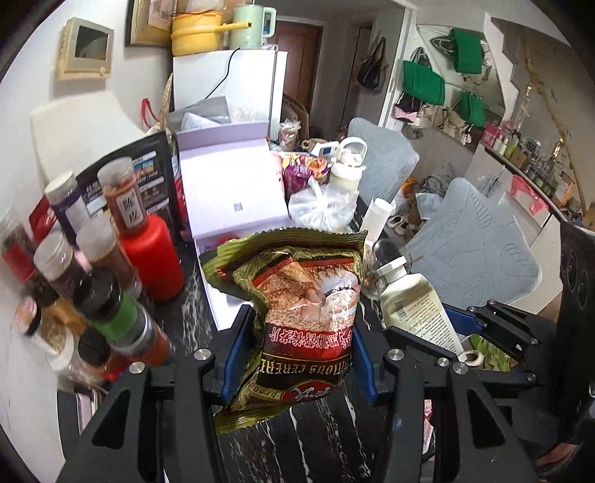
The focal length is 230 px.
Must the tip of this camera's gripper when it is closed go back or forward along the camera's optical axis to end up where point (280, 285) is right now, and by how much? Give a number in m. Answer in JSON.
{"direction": "back", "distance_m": 0.045}

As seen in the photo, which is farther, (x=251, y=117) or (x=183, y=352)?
(x=251, y=117)

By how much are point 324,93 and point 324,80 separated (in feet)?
0.71

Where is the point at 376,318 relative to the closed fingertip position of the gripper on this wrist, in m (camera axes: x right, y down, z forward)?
(0.162, 0.100, 0.299)

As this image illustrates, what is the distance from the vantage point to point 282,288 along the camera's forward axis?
85mm

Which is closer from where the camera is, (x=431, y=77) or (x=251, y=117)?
(x=251, y=117)

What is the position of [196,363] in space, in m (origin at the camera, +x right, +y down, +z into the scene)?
(-0.036, 0.041, 0.070)

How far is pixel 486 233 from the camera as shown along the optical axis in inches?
20.16

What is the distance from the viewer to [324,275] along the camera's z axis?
97mm

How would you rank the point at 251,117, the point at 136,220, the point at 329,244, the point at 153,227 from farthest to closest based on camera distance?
1. the point at 251,117
2. the point at 153,227
3. the point at 136,220
4. the point at 329,244

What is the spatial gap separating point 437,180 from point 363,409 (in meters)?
2.04

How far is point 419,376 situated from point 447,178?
7.199ft

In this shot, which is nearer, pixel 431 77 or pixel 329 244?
pixel 329 244

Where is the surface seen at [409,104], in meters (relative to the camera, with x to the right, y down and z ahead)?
(0.972, -1.260, 1.490)

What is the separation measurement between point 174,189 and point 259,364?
0.44 meters

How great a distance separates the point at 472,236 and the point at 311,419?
66.1 cm

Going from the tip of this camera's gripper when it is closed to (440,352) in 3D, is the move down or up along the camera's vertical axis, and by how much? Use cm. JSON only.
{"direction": "down", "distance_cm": 2.3}

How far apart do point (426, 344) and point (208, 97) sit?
109.4 cm

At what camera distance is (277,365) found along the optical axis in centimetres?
7.7

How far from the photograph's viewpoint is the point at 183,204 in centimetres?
46.4

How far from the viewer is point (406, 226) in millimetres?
1771

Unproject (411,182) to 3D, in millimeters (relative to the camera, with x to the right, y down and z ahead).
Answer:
(1101, -654, 1915)

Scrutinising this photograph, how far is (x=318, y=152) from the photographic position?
0.74m

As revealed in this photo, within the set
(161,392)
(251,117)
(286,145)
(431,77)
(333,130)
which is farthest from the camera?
(333,130)

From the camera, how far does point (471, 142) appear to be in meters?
1.75

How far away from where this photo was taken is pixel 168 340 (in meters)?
0.33

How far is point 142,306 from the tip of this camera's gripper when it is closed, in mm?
271
